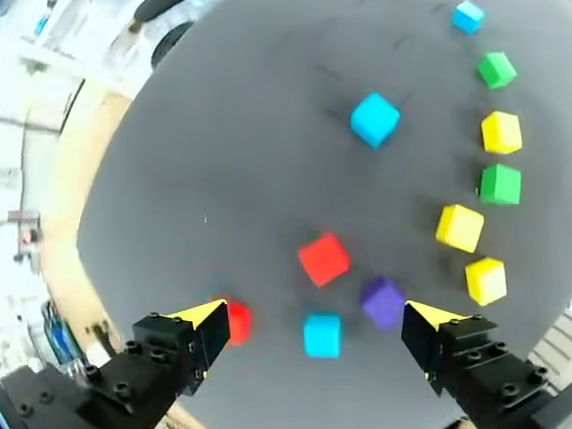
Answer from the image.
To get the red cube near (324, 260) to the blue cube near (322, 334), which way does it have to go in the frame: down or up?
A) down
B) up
A)
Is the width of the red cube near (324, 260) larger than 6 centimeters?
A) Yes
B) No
B)
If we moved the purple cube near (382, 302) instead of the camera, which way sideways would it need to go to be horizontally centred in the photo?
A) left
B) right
A)
